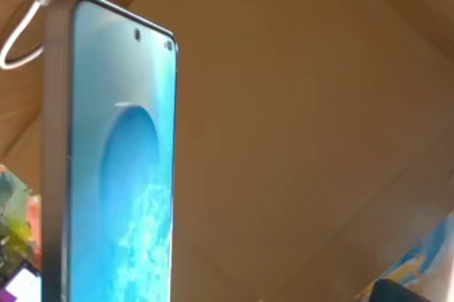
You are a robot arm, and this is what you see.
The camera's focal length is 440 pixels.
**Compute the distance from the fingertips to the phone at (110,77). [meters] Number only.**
0.06

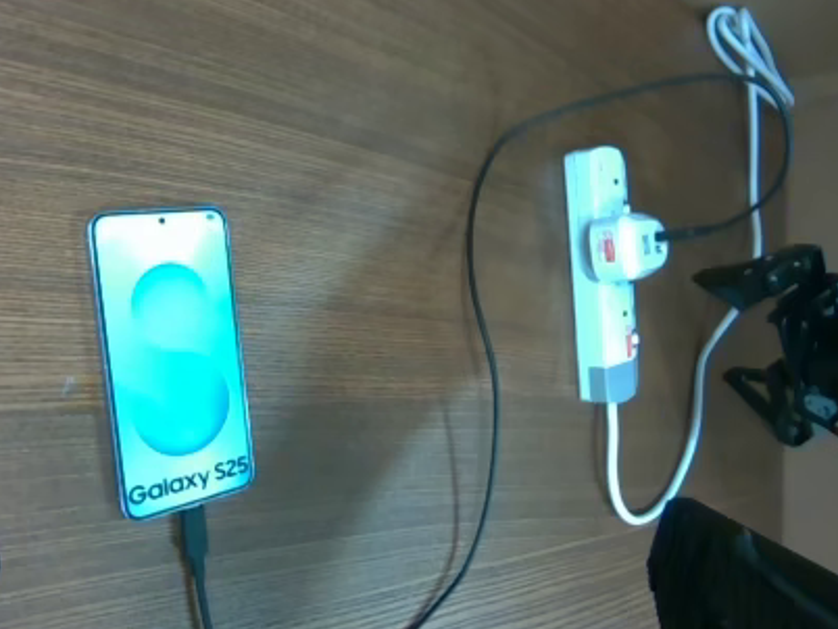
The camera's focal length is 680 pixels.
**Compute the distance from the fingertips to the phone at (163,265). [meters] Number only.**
0.25

